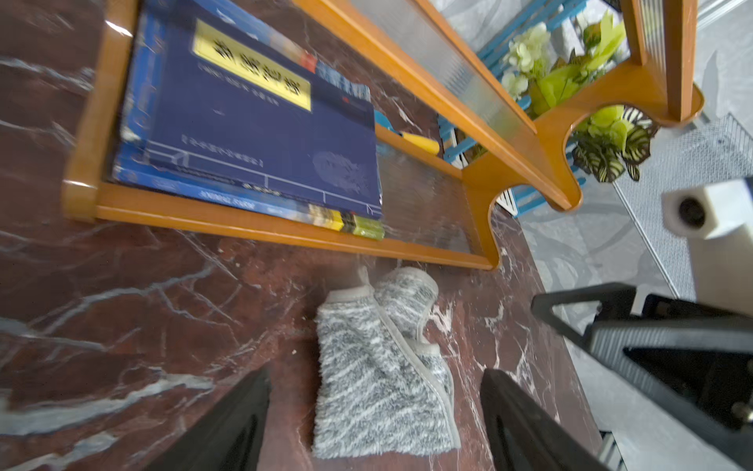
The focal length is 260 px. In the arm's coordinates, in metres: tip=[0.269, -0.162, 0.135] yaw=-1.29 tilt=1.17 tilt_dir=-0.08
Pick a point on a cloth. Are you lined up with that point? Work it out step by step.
Cloth: at (379, 375)
Where the gripper would land if lowered vertically: (251, 398)
Offset right in the picture ~ 0.084 m
Offset up in the picture ~ 0.016 m
Picture right, in the arm's axes = (cos(yaw), sin(yaw)) = (cos(-1.29), sin(-1.29)) = (0.277, -0.961)
Picture up, in the arm's axes = (-sin(yaw), cos(yaw)) = (0.961, 0.277)
Move = offset right * picture right + offset up * picture up = 0.084 * (0.277, -0.961) + 0.016 * (0.961, 0.277) = (0.039, -0.076) m
New position = tip + move = (0.269, -0.162) + (0.039, -0.076) = (0.308, -0.238) m
Distance to move = sqrt(0.039**2 + (-0.076)**2) = 0.085 m
Lined up (within 0.02 m)? 0.085 >= 0.02, so no
